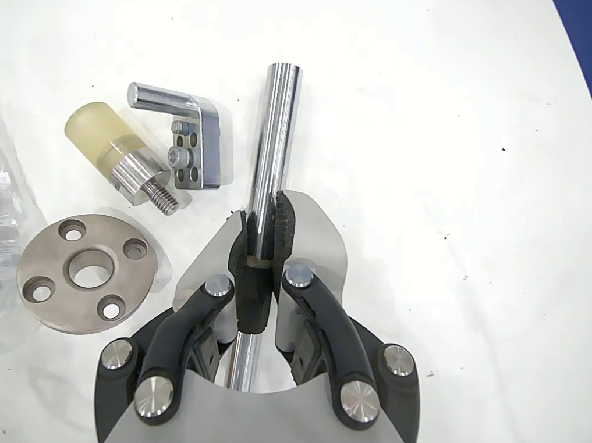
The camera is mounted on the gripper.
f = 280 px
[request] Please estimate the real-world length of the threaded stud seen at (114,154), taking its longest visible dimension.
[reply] 2.4in.
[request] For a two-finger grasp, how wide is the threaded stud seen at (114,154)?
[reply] 0.9in.
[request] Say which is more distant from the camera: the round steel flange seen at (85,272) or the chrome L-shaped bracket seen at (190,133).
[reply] The round steel flange.
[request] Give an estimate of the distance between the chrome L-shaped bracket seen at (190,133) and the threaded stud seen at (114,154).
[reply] 1.4in.
